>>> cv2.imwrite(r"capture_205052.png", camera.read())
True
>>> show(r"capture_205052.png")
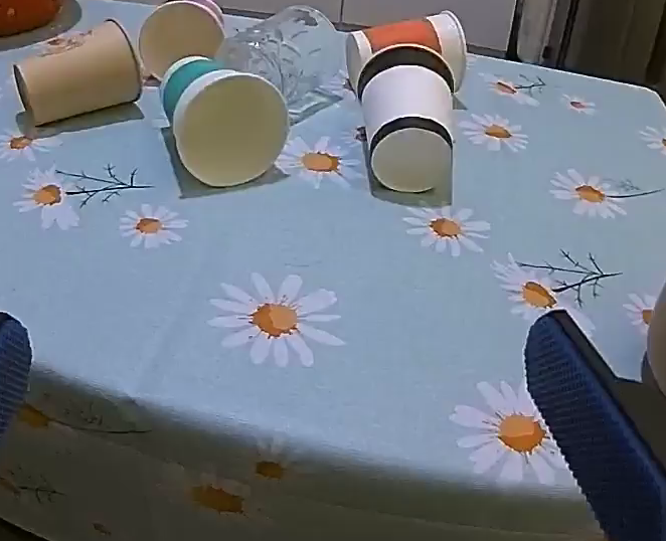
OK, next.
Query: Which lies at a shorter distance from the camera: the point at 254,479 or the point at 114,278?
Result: From the camera's viewpoint, the closer of the point at 254,479 and the point at 114,278 is the point at 254,479.
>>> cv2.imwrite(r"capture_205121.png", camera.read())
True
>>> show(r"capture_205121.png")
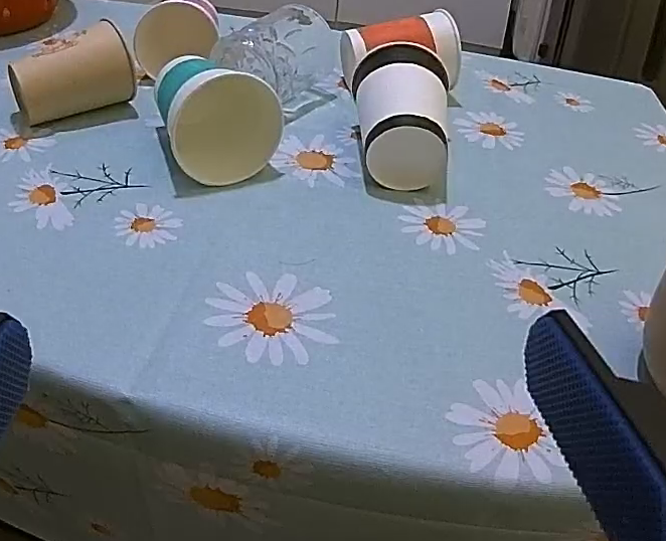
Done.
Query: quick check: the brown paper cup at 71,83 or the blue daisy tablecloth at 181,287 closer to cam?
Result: Looking at the brown paper cup at 71,83 and the blue daisy tablecloth at 181,287, the camera sits closer to the blue daisy tablecloth.
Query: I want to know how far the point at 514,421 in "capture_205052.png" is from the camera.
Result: The point at 514,421 in "capture_205052.png" has a depth from the camera of 28 cm.
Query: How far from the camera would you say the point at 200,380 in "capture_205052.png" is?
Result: Relative to the camera, the point at 200,380 in "capture_205052.png" sits at a depth of 28 cm.
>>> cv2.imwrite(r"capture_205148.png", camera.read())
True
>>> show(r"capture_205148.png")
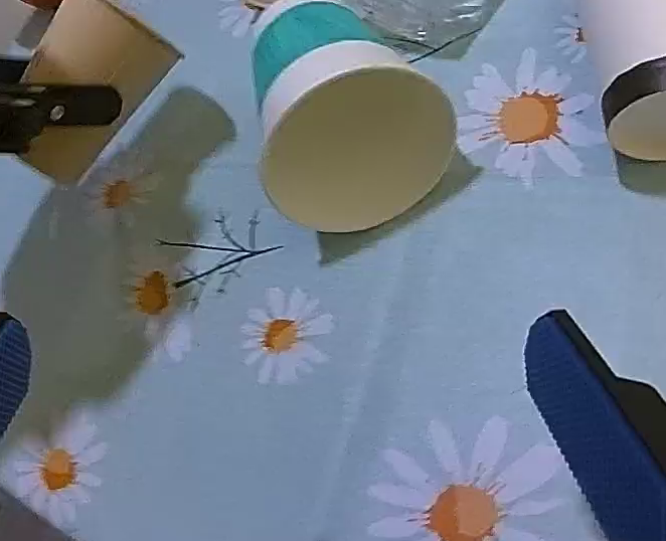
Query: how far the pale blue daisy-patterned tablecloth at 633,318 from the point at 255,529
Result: The pale blue daisy-patterned tablecloth at 633,318 and the point at 255,529 sit about 15 cm from each other.
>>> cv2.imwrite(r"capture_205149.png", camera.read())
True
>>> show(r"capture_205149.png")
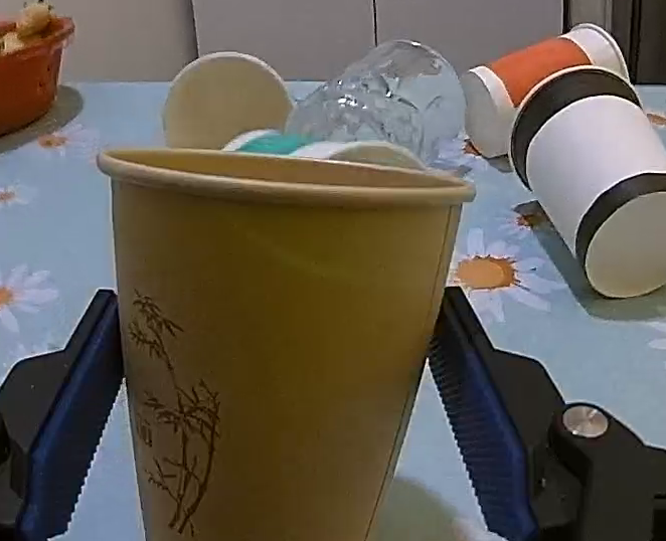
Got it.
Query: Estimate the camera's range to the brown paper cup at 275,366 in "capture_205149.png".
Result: The photo places the brown paper cup at 275,366 in "capture_205149.png" at a depth of 9 cm.
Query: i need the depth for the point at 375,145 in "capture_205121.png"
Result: Seen from the camera, the point at 375,145 in "capture_205121.png" lies at a depth of 39 cm.
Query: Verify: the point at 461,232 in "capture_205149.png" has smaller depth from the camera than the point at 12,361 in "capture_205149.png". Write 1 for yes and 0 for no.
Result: 0
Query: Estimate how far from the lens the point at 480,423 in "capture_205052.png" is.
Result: The point at 480,423 in "capture_205052.png" has a depth from the camera of 27 cm.
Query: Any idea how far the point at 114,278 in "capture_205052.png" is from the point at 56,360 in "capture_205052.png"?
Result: The actual distance between the point at 114,278 in "capture_205052.png" and the point at 56,360 in "capture_205052.png" is close to 6 cm.
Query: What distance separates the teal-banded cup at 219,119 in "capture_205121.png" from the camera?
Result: The distance from the camera to the teal-banded cup at 219,119 in "capture_205121.png" is 37 cm.
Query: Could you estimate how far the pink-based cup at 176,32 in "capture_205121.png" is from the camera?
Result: The estimated depth of the pink-based cup at 176,32 in "capture_205121.png" from the camera is 47 cm.
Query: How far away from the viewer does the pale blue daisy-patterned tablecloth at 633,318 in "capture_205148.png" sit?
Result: The estimated depth of the pale blue daisy-patterned tablecloth at 633,318 in "capture_205148.png" from the camera is 19 cm.
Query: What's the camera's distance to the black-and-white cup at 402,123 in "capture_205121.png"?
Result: Seen from the camera, the black-and-white cup at 402,123 in "capture_205121.png" lies at a depth of 38 cm.
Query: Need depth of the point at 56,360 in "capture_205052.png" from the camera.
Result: The scene depth at the point at 56,360 in "capture_205052.png" is 27 cm.
